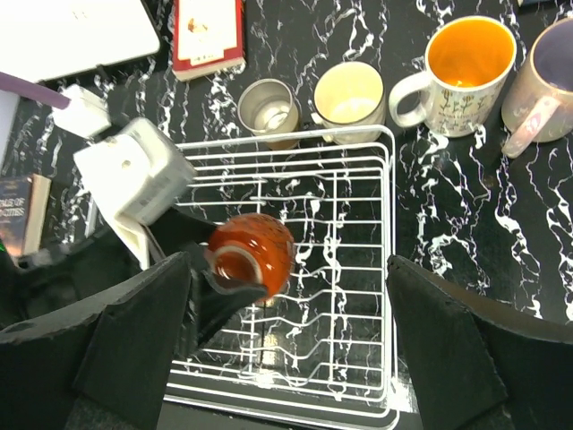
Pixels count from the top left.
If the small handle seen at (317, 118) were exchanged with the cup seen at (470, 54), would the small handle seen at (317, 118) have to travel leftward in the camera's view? No
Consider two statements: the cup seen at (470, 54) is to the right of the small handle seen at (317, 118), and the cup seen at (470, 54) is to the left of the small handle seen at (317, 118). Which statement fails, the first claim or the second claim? The second claim
